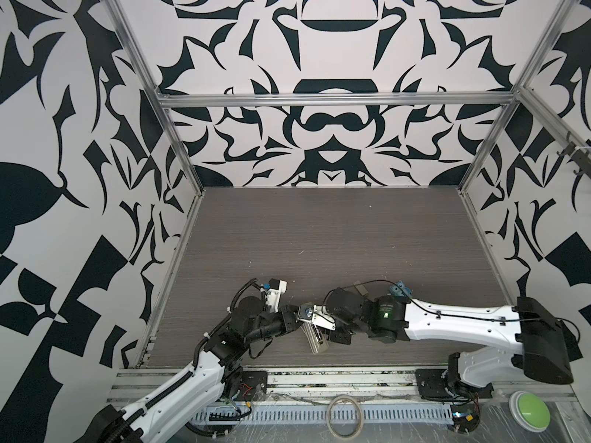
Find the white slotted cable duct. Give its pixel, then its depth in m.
(414, 413), 0.721 m
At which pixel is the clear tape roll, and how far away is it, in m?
(361, 418), 0.694 m
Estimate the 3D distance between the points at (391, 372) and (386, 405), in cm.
8.4
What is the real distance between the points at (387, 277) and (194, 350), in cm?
62.6
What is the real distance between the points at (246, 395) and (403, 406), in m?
0.411
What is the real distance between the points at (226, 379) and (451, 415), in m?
0.575
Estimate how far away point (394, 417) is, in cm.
71.5
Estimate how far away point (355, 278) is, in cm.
96.6
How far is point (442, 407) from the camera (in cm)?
72.8
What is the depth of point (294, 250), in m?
1.029
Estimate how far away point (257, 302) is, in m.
0.657
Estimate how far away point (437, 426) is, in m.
0.702
